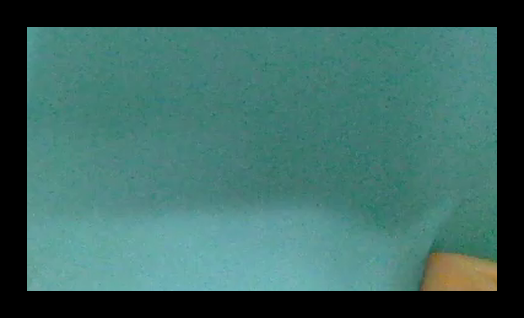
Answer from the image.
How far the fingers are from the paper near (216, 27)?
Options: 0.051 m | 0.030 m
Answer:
0.051 m
